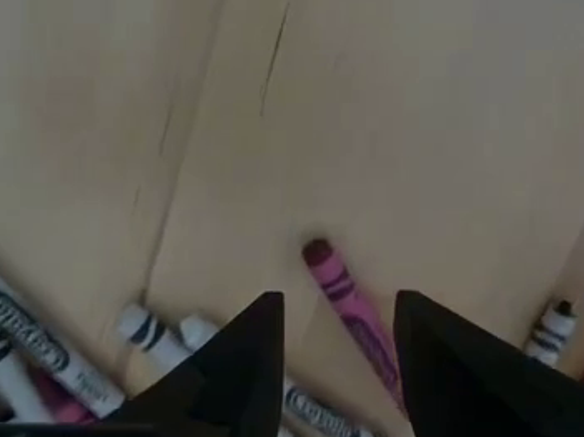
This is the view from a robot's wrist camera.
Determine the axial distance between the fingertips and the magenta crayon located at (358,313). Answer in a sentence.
Along the gripper's pointing direction, the magenta crayon located at (358,313) lies ahead of the fingertips by 1.4 inches.
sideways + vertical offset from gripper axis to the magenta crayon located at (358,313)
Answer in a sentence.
To line the gripper up with the magenta crayon located at (358,313) in its own frame, it should move 0.3 inches to the right and 0.9 inches down.
